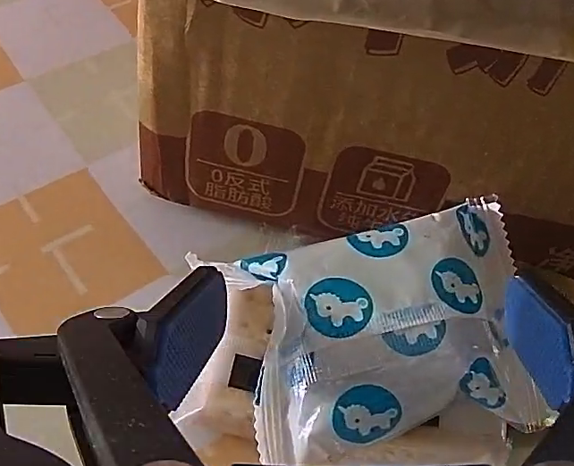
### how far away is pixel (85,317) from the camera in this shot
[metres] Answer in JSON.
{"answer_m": 0.104}

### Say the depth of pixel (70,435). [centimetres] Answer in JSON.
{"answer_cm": 17.4}

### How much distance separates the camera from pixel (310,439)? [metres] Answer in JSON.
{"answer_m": 0.157}

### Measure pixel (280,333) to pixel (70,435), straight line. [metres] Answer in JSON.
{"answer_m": 0.068}

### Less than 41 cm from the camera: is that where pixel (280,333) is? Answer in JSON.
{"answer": true}

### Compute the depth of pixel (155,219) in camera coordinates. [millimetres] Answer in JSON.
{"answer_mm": 231}

